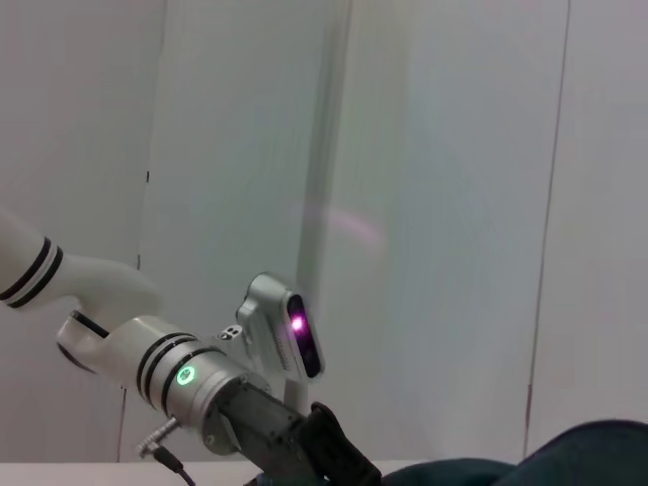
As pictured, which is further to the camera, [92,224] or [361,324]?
[92,224]

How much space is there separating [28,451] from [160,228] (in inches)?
24.09

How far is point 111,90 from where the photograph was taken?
4.574 ft

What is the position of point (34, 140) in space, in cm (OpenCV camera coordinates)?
(-65.5, -23.3, 137.2)

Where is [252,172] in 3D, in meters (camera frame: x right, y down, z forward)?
(-0.181, -0.168, 1.418)

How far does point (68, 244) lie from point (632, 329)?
3.916 ft

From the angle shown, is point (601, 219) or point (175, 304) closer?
point (601, 219)

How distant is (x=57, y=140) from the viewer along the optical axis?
1381mm

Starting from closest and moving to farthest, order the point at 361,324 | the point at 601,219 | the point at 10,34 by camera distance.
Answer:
the point at 601,219
the point at 361,324
the point at 10,34

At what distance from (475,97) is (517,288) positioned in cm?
28.0

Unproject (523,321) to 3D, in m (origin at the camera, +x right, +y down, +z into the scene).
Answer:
(0.222, 0.088, 0.708)

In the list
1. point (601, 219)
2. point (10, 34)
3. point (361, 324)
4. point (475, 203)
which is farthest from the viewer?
point (10, 34)

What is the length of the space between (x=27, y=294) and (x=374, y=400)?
2.211 ft

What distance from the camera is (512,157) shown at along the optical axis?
2.477 feet

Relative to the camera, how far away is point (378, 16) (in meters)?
1.20

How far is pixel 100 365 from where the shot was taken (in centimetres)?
48.7

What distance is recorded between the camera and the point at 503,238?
29.75 inches

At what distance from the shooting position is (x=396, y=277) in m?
1.00

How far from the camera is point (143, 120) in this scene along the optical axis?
1.41 meters

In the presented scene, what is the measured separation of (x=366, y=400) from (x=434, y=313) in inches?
10.37

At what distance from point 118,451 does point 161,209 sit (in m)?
0.59

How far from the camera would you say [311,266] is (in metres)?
1.41

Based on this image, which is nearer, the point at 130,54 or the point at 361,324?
the point at 361,324
